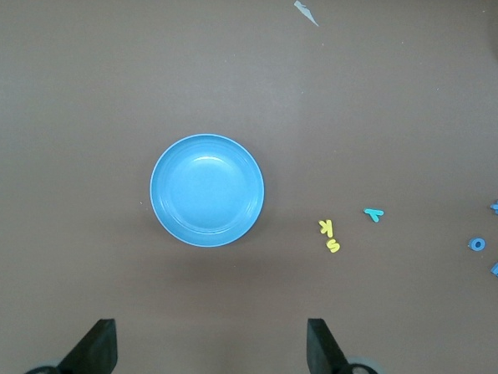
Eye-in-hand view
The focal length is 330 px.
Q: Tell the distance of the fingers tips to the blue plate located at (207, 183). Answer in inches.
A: 16.9 inches
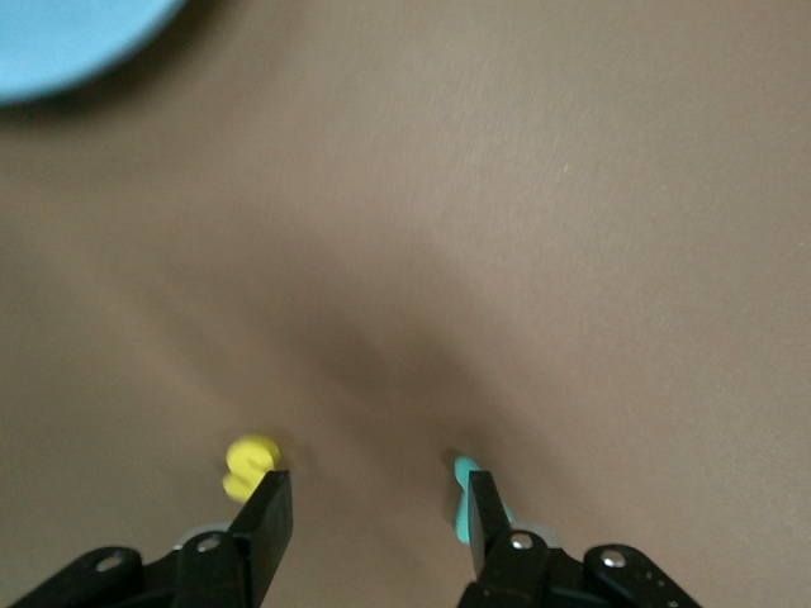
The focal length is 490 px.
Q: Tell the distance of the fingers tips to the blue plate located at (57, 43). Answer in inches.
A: 7.8 inches
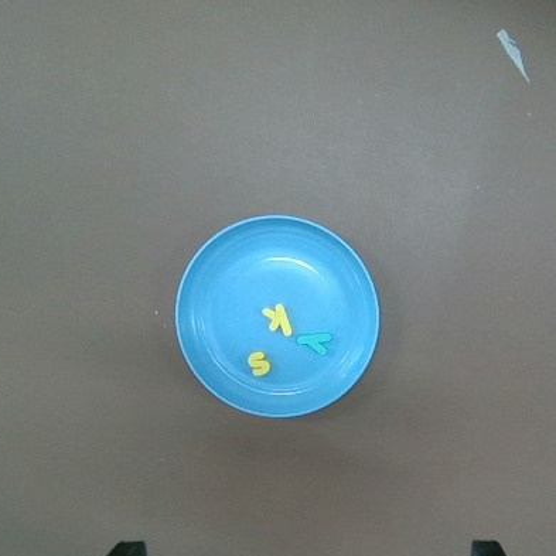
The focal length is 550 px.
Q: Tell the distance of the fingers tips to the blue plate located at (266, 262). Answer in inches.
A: 16.3 inches
